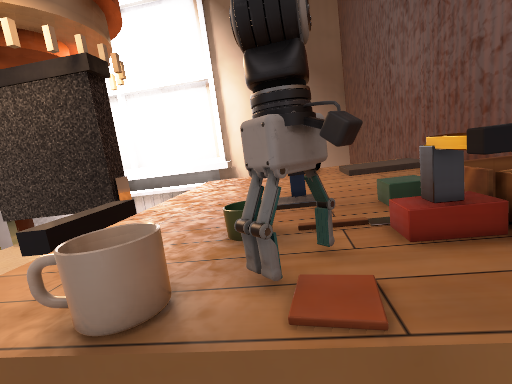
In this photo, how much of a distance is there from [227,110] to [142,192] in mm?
1157

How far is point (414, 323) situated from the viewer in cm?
19.8

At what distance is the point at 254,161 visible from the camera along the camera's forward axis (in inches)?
10.84

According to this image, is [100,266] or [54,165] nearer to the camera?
[100,266]

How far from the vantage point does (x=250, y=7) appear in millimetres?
247

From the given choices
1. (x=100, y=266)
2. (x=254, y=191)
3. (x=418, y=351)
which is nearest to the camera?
(x=418, y=351)

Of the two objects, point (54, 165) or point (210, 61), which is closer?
point (54, 165)

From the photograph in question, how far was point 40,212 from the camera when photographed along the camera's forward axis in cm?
112.5

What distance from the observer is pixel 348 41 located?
7.012 feet

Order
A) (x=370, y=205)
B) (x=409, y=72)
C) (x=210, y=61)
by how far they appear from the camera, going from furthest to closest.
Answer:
(x=210, y=61), (x=409, y=72), (x=370, y=205)

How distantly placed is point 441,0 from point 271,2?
99.2 centimetres

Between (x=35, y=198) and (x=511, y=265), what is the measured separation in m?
1.427

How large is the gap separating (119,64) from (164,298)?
129.3 centimetres

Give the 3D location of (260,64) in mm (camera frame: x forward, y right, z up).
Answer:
(258, 4, 120)

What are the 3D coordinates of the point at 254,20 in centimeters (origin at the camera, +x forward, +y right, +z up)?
(25.0, -0.1, 15.7)

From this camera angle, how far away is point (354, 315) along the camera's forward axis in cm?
20.3

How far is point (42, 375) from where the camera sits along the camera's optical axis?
0.220 metres

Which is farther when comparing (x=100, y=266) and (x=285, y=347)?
(x=100, y=266)

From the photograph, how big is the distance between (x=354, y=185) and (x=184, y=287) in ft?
2.035

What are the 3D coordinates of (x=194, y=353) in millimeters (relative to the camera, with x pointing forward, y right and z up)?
(199, -45, -117)

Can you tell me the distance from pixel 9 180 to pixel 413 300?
1.450m

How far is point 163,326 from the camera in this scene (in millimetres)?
235

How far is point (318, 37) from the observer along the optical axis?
8.364 feet
